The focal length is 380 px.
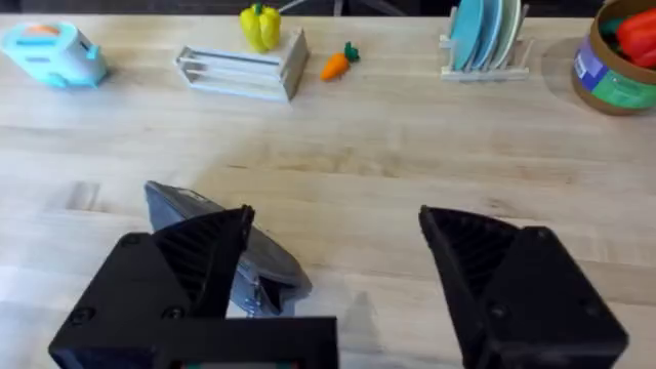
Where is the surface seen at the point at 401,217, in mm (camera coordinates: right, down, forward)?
(91, 51, 495)

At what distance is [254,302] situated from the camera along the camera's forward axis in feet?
1.35

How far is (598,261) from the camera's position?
44.0 centimetres

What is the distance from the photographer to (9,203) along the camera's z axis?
0.58m

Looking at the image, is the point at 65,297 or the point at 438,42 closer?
the point at 65,297

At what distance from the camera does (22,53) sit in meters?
0.58

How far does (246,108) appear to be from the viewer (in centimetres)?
60.8

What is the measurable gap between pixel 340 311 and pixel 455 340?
0.442 ft

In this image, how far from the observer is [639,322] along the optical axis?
408 mm

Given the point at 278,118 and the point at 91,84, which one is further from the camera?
the point at 91,84

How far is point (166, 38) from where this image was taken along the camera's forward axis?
70.3cm

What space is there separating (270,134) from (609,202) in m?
0.47

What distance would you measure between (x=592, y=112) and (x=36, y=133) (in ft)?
2.89

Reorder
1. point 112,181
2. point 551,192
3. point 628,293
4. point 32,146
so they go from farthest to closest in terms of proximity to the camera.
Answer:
point 32,146, point 112,181, point 551,192, point 628,293

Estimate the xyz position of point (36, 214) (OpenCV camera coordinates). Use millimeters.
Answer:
(-450, 54, 569)

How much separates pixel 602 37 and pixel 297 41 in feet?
1.39

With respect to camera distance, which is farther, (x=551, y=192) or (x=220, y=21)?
(x=220, y=21)

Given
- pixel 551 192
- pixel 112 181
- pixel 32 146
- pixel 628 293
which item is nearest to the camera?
pixel 628 293

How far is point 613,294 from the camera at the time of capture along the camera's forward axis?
42.3 centimetres

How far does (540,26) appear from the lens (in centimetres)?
61.2

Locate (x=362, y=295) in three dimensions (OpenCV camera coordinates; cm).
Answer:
(3.6, 14.3, 45.9)

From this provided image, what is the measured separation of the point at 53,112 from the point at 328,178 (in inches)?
20.11

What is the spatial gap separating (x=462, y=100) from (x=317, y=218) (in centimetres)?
28.2
